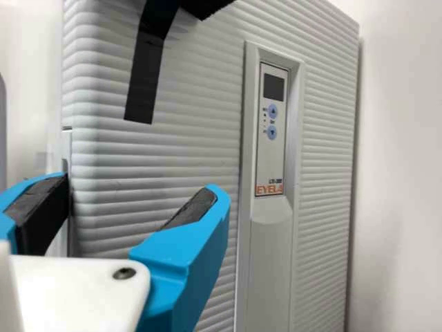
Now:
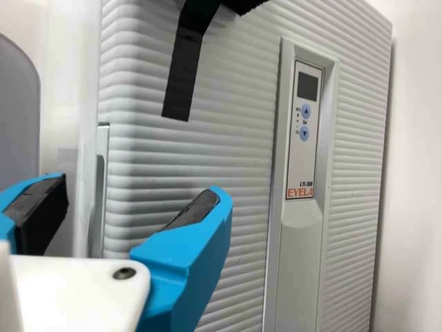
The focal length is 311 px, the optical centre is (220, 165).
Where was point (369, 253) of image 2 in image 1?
[342, 246]
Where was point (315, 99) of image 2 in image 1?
[281, 100]
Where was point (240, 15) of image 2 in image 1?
[201, 20]
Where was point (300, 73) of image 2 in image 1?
[266, 75]
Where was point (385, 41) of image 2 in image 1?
[352, 42]
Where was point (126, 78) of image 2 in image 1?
[87, 83]
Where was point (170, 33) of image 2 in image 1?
[130, 38]
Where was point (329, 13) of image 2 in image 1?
[293, 15]
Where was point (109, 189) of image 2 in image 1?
[73, 191]
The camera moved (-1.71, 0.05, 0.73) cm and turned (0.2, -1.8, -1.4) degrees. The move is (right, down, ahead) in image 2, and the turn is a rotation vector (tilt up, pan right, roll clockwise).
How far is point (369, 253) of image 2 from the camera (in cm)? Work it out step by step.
In image 1: (342, 246)
Lens distortion: small
Corrected for the turn = (342, 246) rotated by (-0.2, 1.8, 1.4) degrees = (351, 251)
Parallax in x = 351 - 369 = -18 px
Pixels from centre = 351 - 220 = 131 px
Depth = (focal length × move right - pixels from centre × move ahead) / parallax = (311 × (-1.71) - 131 × 0.73) / (-18) = (-531.81 - 95.63) / (-18) = -627.44 / (-18) = 34.9 cm
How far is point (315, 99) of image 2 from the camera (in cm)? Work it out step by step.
In image 1: (281, 100)
Lens distortion: small
Corrected for the turn = (281, 100) rotated by (-0.2, 1.8, 1.4) degrees = (293, 102)
Parallax in x = 293 - 315 = -22 px
Pixels from centre = 293 - 220 = 73 px
Depth = (focal length × move right - pixels from centre × move ahead) / parallax = (311 × (-1.71) - 73 × 0.73) / (-22) = (-531.81 - 53.29) / (-22) = -585.1 / (-22) = 26.6 cm
